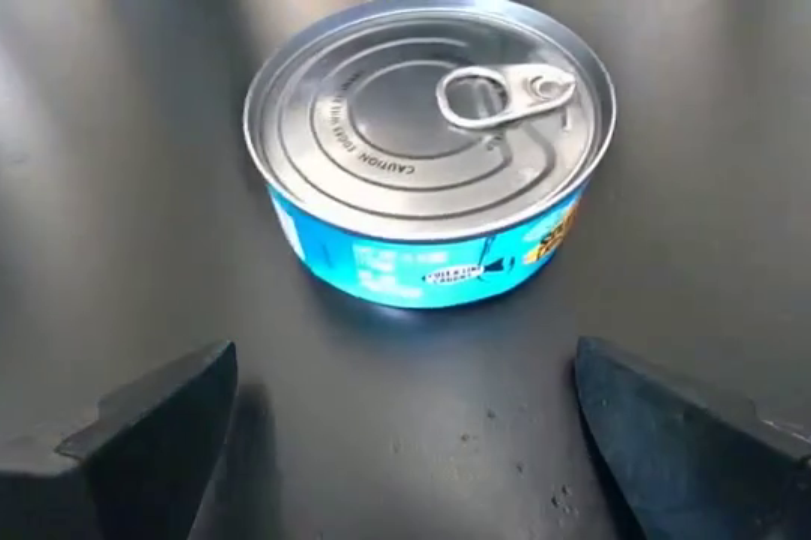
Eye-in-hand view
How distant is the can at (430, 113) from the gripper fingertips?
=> 5.5 centimetres
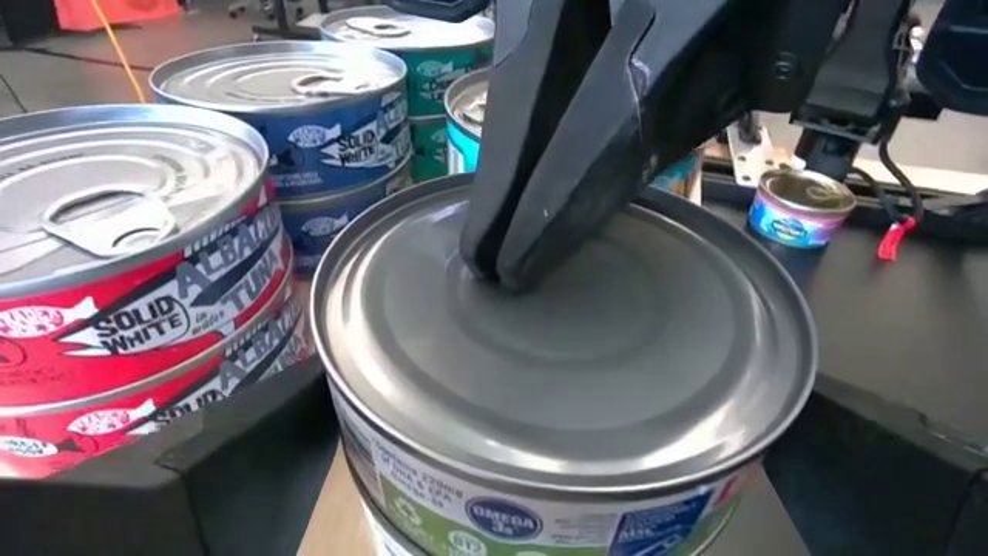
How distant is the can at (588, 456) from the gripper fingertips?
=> 4.0 centimetres
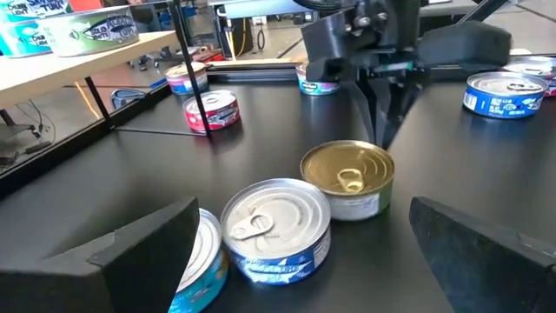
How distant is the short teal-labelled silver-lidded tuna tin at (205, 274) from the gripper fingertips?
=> 11.0 centimetres
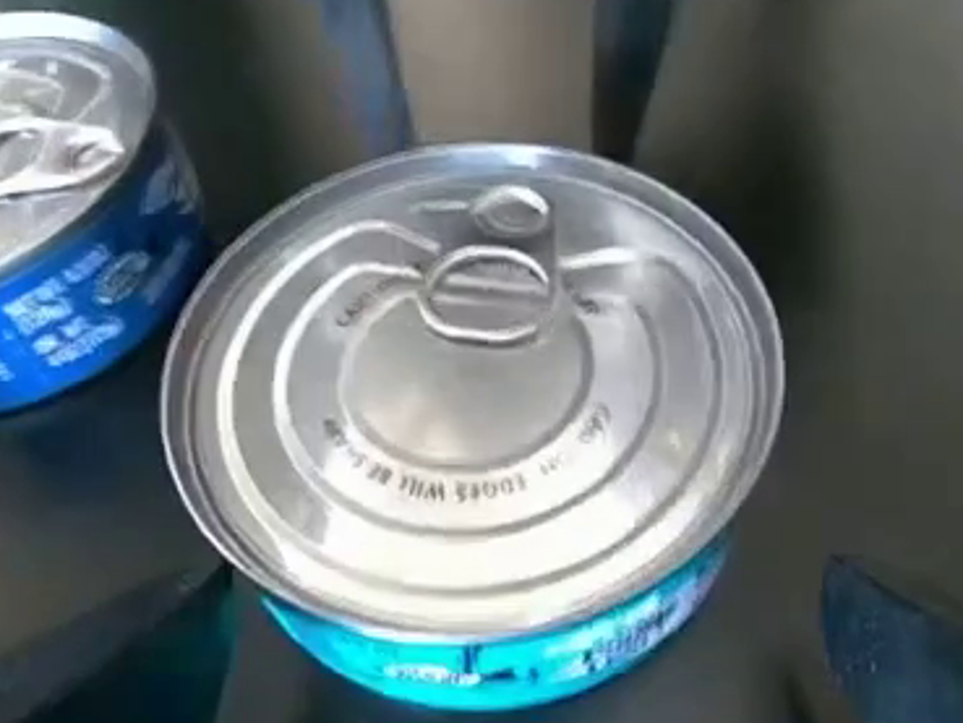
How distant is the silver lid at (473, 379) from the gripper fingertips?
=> 2.9 centimetres
